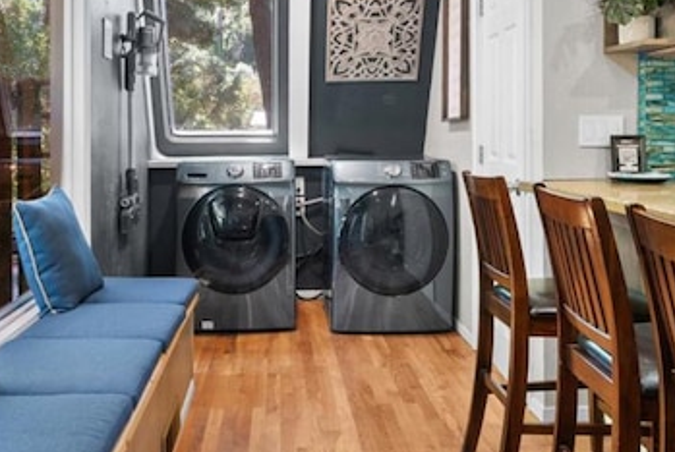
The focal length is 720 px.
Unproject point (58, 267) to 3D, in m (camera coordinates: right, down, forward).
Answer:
(-1.01, 0.15, 2.61)

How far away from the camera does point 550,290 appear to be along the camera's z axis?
7.89 ft

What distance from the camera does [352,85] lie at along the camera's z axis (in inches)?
179

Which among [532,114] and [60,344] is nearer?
[60,344]

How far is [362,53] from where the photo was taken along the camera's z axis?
4461mm

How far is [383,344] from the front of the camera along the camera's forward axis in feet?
13.2

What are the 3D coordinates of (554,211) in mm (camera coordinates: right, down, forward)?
(525, -38, 1764)

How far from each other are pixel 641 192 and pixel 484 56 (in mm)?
1568

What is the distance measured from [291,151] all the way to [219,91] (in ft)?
2.03

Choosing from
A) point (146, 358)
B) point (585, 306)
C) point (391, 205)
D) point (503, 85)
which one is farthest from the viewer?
point (391, 205)

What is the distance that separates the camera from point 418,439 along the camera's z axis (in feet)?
9.09

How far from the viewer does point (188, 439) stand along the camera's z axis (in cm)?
277

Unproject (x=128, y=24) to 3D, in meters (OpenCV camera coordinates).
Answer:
(-1.15, -1.11, 3.85)

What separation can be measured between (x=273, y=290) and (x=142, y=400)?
90.5 inches

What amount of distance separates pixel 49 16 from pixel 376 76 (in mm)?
2123

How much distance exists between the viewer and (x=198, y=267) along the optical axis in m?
4.21

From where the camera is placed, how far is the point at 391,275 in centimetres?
419

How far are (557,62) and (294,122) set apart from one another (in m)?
2.09

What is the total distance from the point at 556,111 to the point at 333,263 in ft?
5.86

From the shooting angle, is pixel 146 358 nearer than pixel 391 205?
Yes

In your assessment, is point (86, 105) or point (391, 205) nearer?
point (86, 105)

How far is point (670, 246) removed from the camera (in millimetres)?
1153

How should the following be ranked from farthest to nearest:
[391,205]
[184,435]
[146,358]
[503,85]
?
[391,205]
[503,85]
[184,435]
[146,358]
